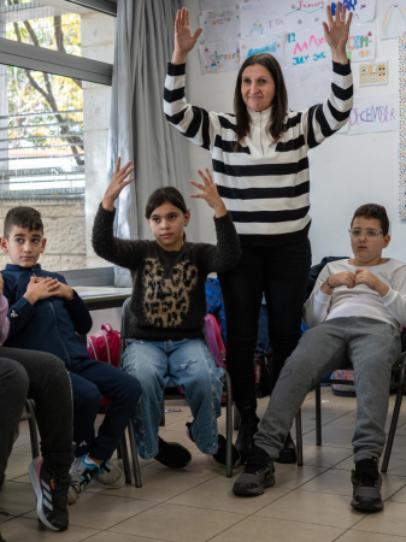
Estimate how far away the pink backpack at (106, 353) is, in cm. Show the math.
Edges: (104, 323), (104, 407)
Physical size ~ 37.0 cm
Apparent size = 407 - 323 = 84 px
Focal length ~ 710 px
Distance = focal length * physical size / apparent size = 710 * 37.0 / 84 = 312.7 cm
